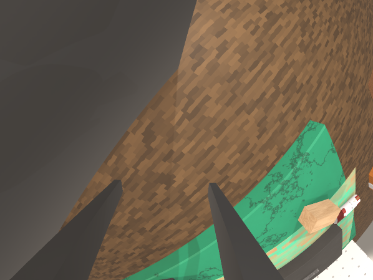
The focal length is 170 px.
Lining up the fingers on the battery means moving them 0.296 m to the right and 0.090 m down.
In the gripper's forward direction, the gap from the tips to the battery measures 0.011 m.
